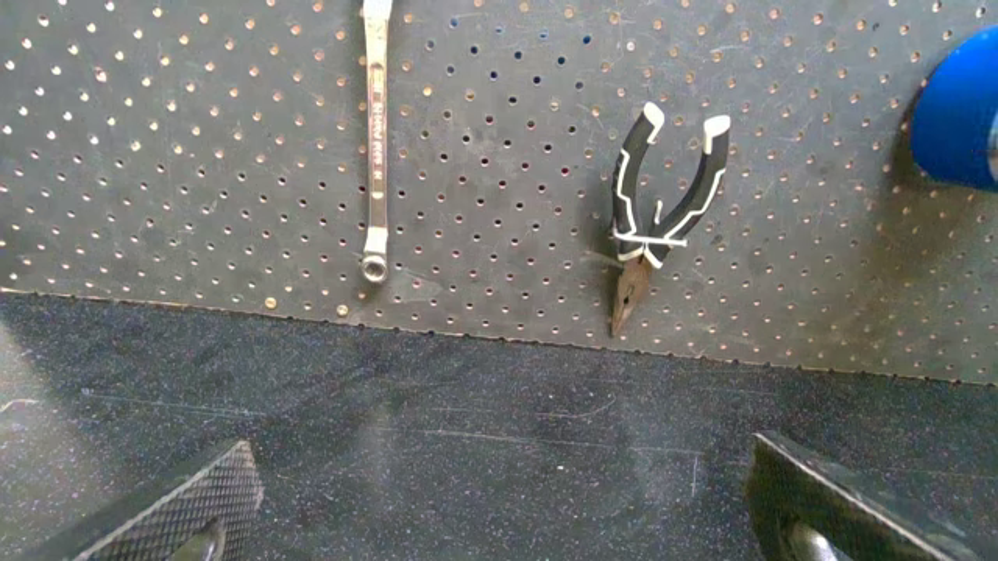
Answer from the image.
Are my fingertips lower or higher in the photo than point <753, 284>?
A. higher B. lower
B
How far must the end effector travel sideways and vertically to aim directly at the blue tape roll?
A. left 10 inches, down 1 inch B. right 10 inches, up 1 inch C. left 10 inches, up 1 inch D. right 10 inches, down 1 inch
B
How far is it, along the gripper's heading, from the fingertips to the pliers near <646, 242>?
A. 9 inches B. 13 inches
A
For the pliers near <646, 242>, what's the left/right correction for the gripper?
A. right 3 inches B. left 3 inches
A
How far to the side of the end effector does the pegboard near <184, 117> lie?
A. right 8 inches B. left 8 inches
B
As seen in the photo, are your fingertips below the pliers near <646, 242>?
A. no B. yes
B
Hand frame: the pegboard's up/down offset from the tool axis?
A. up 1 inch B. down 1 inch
A
